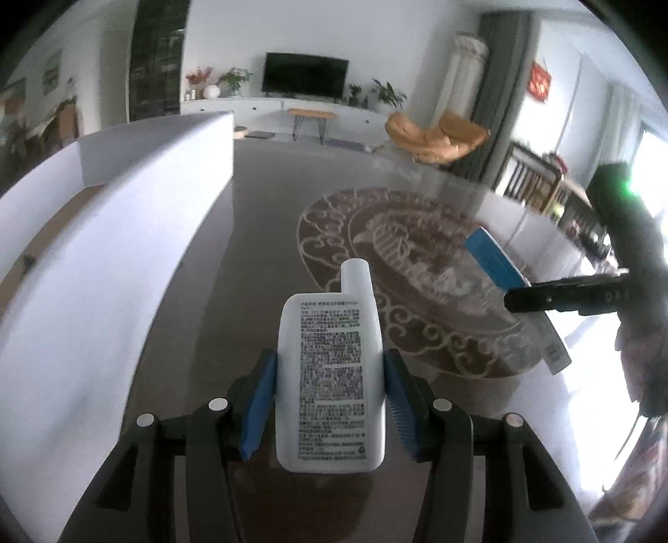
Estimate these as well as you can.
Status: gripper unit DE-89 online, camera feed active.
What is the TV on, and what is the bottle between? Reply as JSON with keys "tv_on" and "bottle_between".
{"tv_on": "long white cabinet", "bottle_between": "gripper jaws"}
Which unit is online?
Gripper unit DE-89
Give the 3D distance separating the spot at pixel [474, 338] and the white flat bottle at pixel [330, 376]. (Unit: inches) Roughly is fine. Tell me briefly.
7 inches or so.
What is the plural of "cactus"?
Cacti or cactuses
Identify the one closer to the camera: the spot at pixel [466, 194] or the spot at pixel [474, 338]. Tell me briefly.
The spot at pixel [474, 338] is closer.
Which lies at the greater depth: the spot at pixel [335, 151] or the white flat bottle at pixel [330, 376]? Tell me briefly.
The spot at pixel [335, 151] sits farther back.
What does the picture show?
A wide-angle view of a bright living room, with a black and blue gripper holding a white labelled bottle in front and a second gripper holding a blue and white object at the right.
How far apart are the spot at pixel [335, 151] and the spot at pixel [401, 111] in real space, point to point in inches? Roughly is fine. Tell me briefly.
I get 102 inches.
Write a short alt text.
A gripper holds a white flat bottle above a shiny floor with an ornate round pattern in a living room.
